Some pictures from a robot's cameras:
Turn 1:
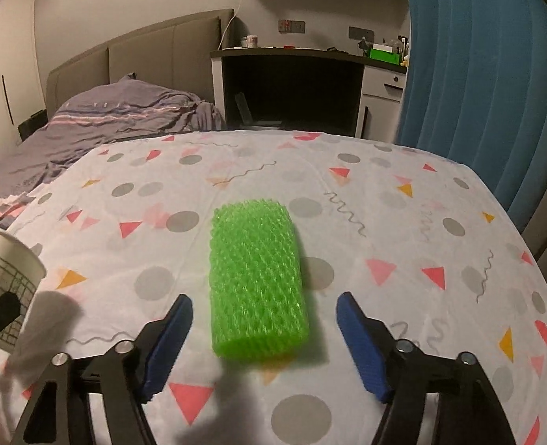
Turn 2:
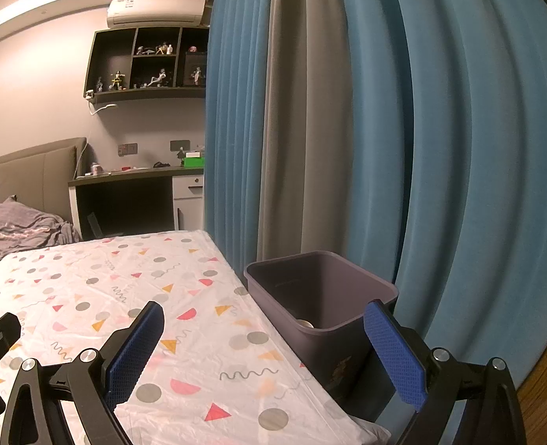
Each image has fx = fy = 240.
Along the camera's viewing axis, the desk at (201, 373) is 0.249 m out.
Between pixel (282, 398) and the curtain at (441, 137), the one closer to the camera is pixel (282, 398).
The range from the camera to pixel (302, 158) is 0.597 m.
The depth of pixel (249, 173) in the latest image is 0.743 m.
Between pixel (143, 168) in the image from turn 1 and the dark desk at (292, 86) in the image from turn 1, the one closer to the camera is pixel (143, 168) in the image from turn 1.
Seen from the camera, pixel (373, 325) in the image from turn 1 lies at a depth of 0.083 m.
